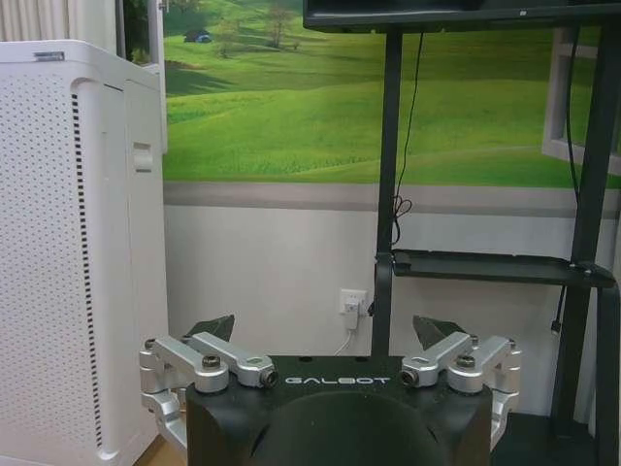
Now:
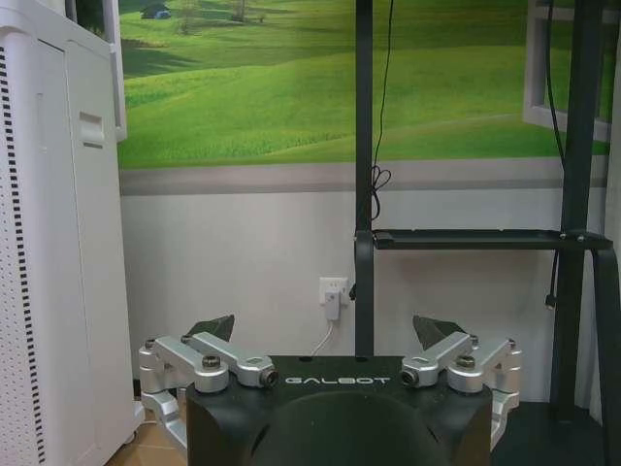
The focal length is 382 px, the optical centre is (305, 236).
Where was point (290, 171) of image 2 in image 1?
[317, 190]
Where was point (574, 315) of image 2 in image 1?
[578, 339]
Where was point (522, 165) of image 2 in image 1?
[538, 195]
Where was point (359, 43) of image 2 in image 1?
[388, 78]
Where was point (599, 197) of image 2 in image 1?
[610, 229]
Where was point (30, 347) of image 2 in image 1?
[92, 349]
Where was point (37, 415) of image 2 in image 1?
[96, 406]
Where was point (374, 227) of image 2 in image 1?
[393, 248]
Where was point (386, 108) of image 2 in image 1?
[411, 135]
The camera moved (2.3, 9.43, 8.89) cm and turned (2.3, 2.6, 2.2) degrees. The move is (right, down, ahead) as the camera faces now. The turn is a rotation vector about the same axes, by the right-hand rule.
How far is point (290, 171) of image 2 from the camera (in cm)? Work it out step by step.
Match in image 1: (317, 190)
Lens distortion: small
Without the rotation = (317, 190) rotated by (-2.3, -2.6, -2.2) degrees = (298, 205)
Shift in y = 205 - 171 = 34 px
Pixels from centre = 205 - 236 = -31 px
Depth = (focal length × move down - pixels from centre × move ahead) / shift = (382 × 9.43 - (-31) × 8.89) / 34 = (3602.26 - (-275.59)) / 34 = 3877.85 / 34 = 114.1 cm
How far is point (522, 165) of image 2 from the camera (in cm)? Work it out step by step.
Match in image 1: (538, 195)
Lens distortion: small
Without the rotation = (538, 195) rotated by (-2.3, -2.6, -2.2) degrees = (513, 203)
Shift in y = 203 - 165 = 38 px
Pixels from centre = 203 - 236 = -33 px
Depth = (focal length × move down - pixels from centre × move ahead) / shift = (382 × 9.43 - (-33) × 8.89) / 38 = (3602.26 - (-293.37)) / 38 = 3895.63 / 38 = 102.5 cm
